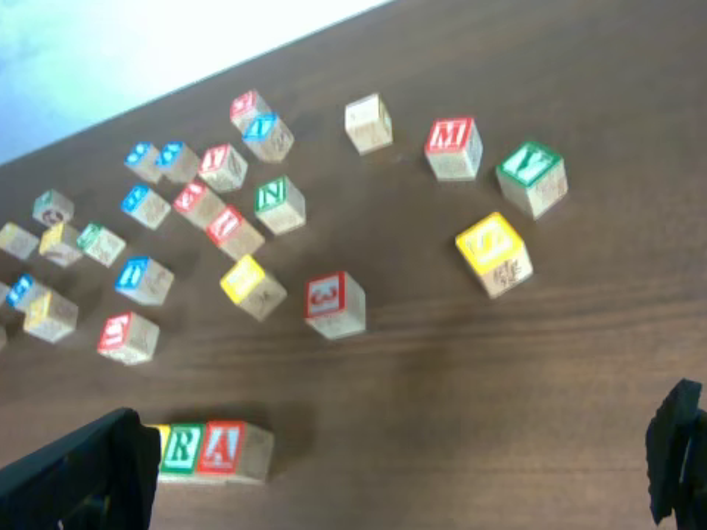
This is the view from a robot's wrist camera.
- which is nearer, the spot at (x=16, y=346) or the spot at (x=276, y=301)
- The spot at (x=276, y=301).
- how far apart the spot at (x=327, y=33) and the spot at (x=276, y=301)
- 35.5 cm.
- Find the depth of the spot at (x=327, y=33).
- 55.7 cm.
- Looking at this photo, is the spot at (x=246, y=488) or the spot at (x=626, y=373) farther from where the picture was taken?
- The spot at (x=246, y=488).
